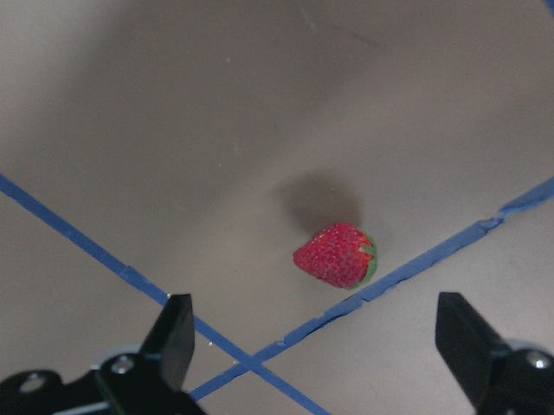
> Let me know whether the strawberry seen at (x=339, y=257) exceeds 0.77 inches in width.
yes
